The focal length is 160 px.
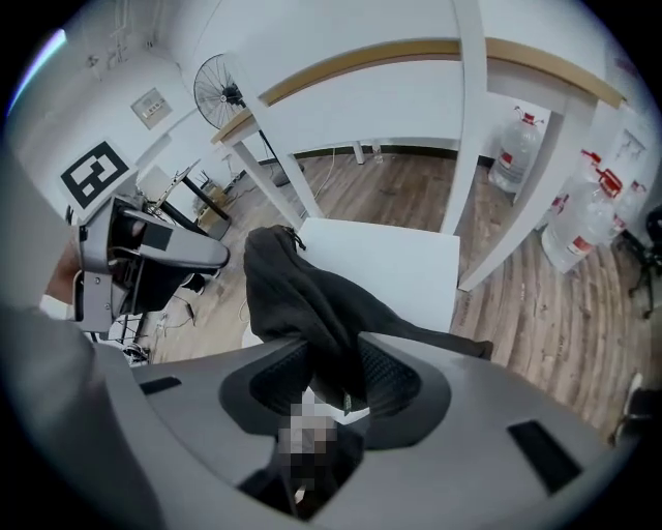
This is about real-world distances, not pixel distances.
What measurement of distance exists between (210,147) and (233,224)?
1.783 m

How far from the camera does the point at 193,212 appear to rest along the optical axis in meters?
2.116

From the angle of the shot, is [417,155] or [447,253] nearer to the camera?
[447,253]

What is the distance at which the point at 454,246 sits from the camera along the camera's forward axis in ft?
0.885

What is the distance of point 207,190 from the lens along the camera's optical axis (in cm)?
204.6

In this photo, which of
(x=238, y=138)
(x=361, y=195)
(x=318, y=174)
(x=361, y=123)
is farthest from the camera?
(x=318, y=174)

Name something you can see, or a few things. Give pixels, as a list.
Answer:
- bag (310,300)

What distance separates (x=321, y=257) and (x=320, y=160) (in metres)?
1.709

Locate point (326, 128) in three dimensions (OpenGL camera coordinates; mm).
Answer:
(-12, 215, -215)

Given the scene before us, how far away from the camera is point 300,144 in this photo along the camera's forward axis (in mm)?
257

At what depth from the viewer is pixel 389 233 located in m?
0.342

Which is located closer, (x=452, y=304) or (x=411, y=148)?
(x=452, y=304)

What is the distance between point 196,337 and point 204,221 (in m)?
1.816

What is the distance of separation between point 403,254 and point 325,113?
291 mm

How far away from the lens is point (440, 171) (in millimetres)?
962

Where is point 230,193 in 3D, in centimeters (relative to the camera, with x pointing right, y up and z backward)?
(-182.0, 117.3, -235.4)

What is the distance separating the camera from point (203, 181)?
203.8cm

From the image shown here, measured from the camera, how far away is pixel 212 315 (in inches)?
43.04
